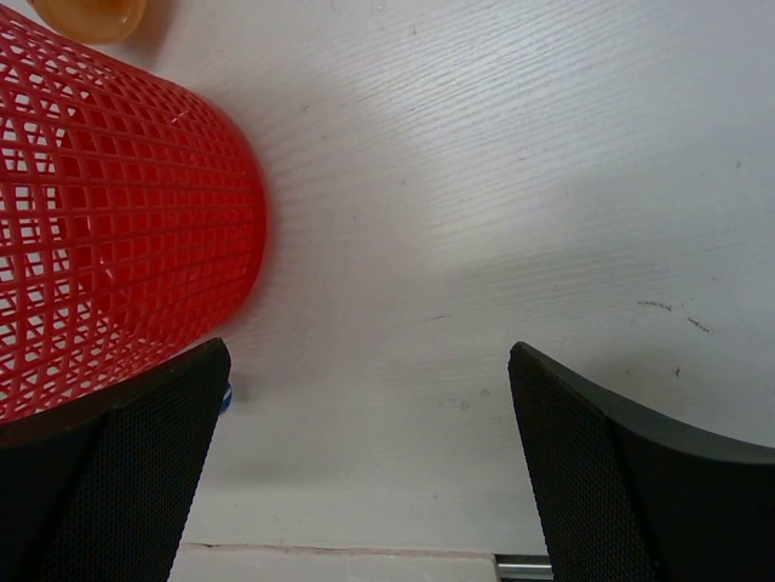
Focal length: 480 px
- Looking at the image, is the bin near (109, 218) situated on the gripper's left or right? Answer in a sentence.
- In this image, the bin near (109, 218) sits on the gripper's left.
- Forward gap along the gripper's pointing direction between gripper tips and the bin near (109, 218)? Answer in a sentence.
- The approach-axis offset between the TCP and the bin near (109, 218) is 7.1 centimetres.
